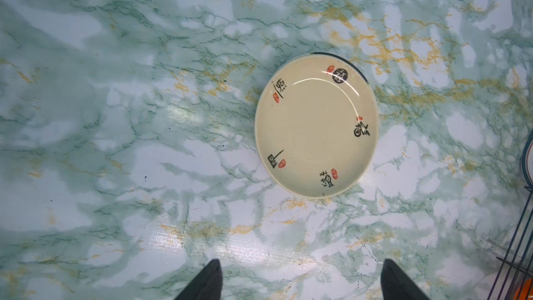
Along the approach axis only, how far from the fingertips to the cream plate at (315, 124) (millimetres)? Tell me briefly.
About 186 mm.
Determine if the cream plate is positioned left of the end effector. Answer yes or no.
no
